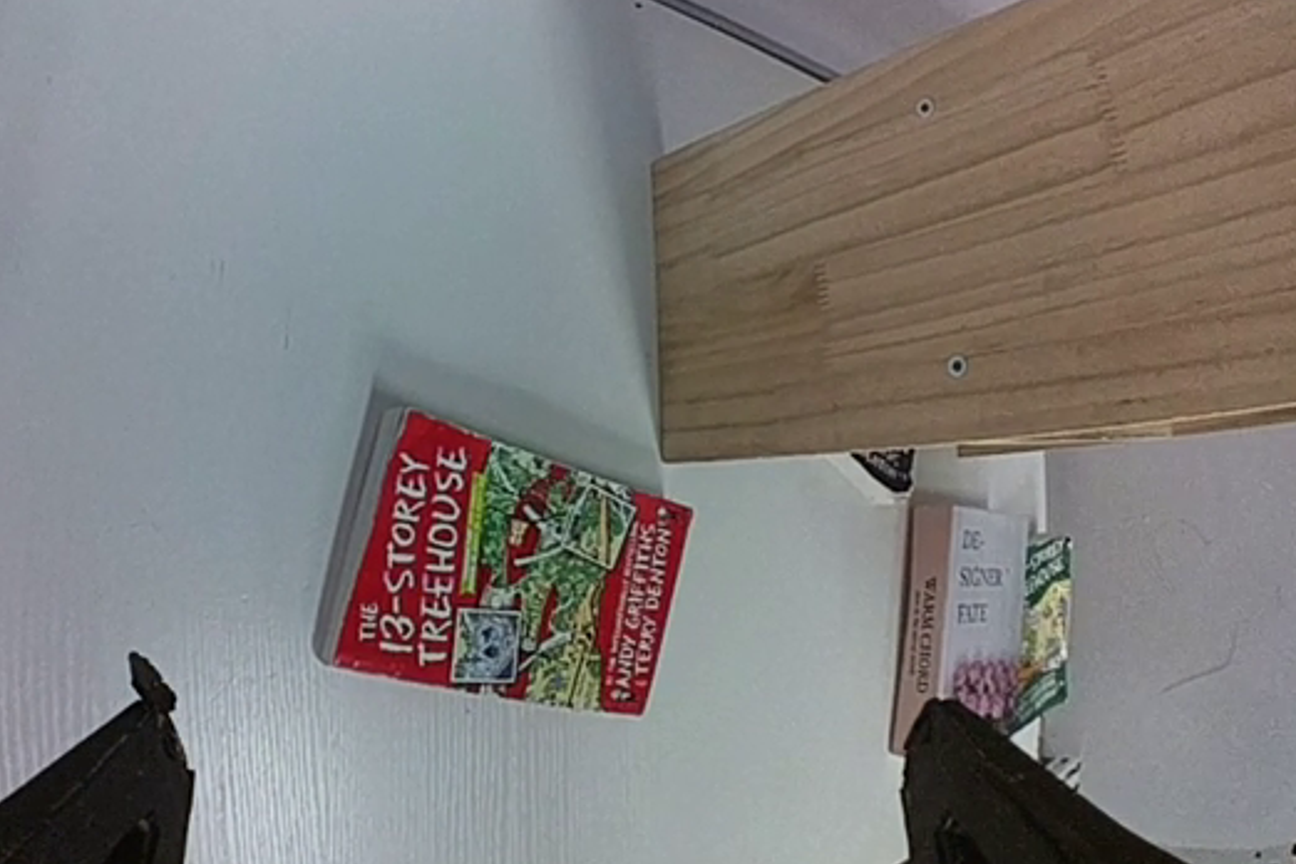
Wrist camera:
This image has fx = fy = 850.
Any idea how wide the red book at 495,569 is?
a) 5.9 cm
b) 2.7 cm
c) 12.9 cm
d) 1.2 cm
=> c
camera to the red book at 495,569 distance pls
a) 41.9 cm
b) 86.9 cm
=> a
